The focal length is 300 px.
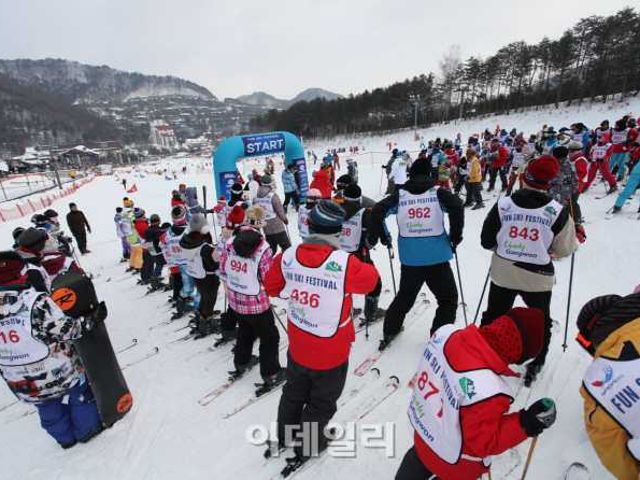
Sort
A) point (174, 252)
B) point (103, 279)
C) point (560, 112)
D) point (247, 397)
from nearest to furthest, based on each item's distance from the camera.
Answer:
point (247, 397) < point (174, 252) < point (103, 279) < point (560, 112)

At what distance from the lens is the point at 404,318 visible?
3.95 metres

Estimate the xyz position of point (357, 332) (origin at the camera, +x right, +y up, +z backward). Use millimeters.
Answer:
(525, -1273, -4204)

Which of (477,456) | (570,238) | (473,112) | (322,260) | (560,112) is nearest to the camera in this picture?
(477,456)

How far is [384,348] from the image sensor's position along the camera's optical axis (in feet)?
12.1

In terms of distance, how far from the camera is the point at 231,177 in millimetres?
10043

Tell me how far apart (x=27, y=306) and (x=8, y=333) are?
25 centimetres

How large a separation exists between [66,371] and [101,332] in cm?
39

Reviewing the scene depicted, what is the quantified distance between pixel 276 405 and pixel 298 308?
154cm

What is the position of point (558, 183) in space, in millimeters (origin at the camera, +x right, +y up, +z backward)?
(4006, 949, -5086)

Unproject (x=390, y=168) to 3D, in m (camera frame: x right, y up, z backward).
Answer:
(2.40, 2.41, -10.21)

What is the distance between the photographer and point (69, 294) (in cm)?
266

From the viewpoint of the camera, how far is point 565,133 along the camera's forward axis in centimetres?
688

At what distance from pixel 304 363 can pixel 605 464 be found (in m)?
1.61

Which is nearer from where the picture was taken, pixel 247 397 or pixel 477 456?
pixel 477 456

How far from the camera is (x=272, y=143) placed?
11191 millimetres

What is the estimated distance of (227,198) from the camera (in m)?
9.89

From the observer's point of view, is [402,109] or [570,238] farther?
[402,109]

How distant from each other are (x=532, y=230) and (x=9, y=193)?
41203 mm

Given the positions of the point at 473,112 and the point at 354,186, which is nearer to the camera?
the point at 354,186

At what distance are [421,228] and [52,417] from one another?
12.7 feet

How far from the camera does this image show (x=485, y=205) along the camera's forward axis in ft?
30.9

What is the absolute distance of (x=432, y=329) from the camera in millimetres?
3467
